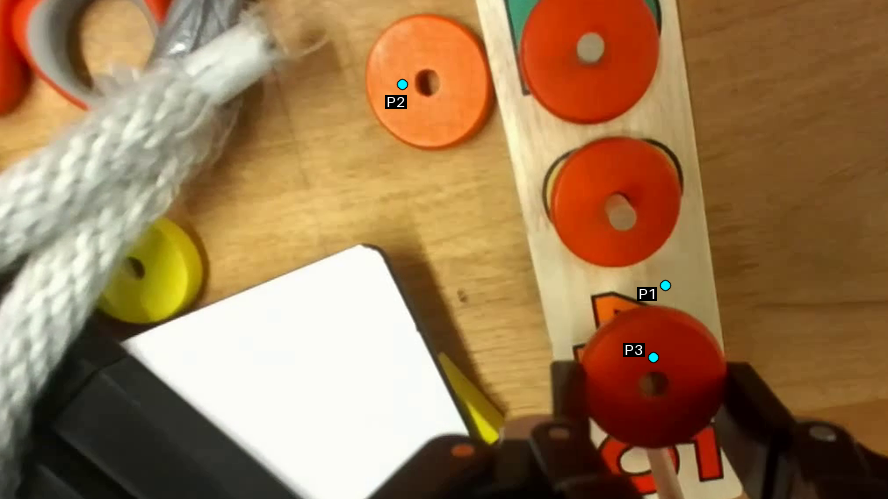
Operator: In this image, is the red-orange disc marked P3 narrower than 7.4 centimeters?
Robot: yes
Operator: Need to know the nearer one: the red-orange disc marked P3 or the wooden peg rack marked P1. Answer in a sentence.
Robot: I'd say the red-orange disc.
